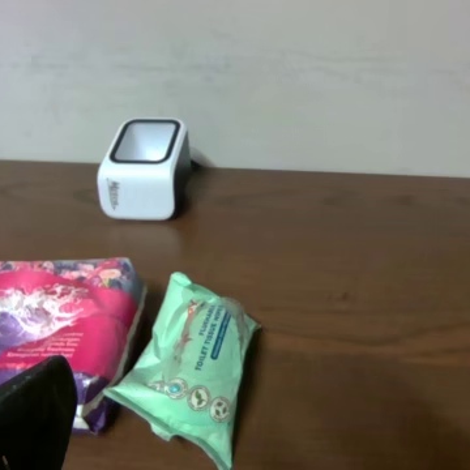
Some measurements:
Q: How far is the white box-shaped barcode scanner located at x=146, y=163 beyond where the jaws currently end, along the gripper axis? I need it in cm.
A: 38.1 cm forward.
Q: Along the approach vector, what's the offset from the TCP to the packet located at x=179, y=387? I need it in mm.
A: Roughly 112 mm.
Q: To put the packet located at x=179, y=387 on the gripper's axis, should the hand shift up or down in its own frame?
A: To aim directly at the packet located at x=179, y=387, the end effector must shift, in its own frame, down.
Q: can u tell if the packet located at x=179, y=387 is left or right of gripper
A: I'd say left.
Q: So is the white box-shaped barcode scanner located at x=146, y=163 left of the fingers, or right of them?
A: Going by the photo, left.
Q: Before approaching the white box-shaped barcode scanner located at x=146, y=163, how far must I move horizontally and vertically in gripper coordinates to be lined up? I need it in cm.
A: It's 14.7 cm left and 5.2 cm down in the gripper's frame.
